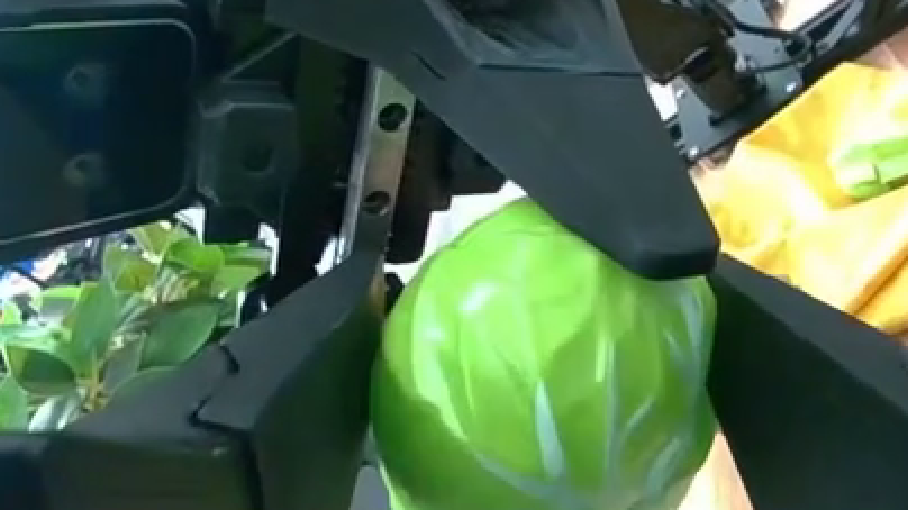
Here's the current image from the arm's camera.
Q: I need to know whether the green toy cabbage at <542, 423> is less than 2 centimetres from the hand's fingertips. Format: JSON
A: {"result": false}
